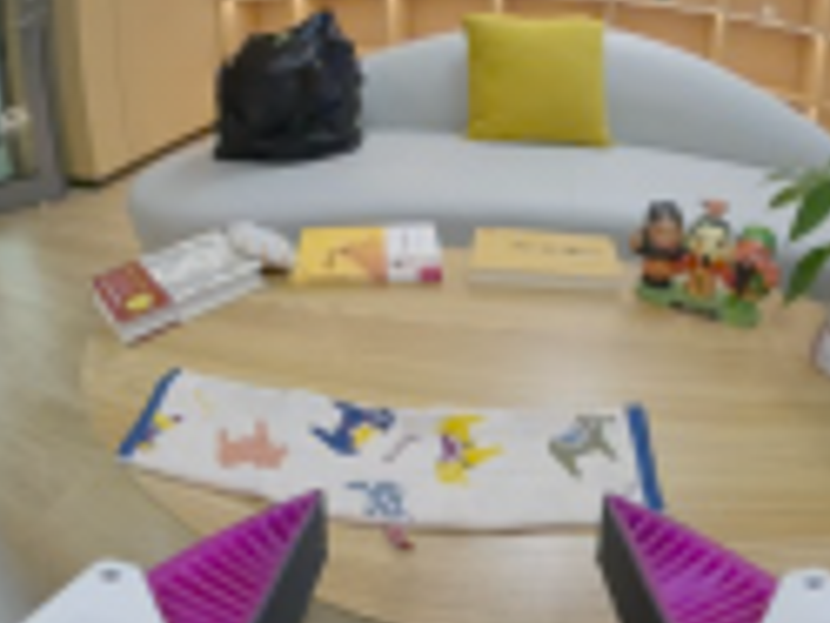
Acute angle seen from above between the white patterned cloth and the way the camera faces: 82°
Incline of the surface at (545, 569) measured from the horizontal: 0°
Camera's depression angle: 32°
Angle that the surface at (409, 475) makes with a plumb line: 89°
